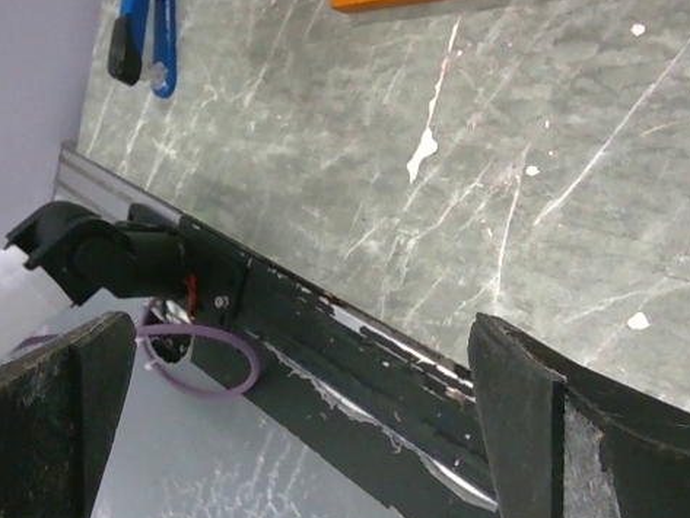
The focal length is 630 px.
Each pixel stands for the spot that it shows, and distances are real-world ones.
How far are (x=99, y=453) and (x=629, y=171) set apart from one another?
31.5 cm

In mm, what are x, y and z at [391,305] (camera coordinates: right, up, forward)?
(33, -33, 455)

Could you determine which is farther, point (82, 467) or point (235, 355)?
point (235, 355)

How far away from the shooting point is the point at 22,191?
770 millimetres

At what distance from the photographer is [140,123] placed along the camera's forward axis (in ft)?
2.217

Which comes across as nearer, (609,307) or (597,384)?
(597,384)

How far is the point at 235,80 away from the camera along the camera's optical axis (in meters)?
0.570

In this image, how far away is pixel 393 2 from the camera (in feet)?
1.446

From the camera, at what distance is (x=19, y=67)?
71.2 centimetres

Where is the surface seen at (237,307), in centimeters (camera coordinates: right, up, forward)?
(-9.6, -4.3, 56.0)

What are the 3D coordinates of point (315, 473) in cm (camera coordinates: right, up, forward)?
(-2.4, -16.9, 50.0)

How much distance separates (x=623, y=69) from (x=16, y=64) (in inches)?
25.68

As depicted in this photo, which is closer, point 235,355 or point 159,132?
point 235,355

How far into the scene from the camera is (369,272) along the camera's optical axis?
0.469 meters

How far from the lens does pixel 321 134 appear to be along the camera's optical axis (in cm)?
50.0

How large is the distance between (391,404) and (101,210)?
17.56 inches

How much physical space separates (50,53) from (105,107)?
0.096 m

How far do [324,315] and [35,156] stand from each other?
19.06 inches

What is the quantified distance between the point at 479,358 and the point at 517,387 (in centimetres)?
2.5

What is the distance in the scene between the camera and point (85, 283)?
20.18 inches

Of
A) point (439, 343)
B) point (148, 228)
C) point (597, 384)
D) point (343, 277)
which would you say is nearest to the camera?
point (597, 384)

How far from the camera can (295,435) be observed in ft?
1.682

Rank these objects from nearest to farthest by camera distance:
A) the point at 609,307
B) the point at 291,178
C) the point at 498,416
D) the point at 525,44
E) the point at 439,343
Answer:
the point at 498,416, the point at 609,307, the point at 525,44, the point at 439,343, the point at 291,178
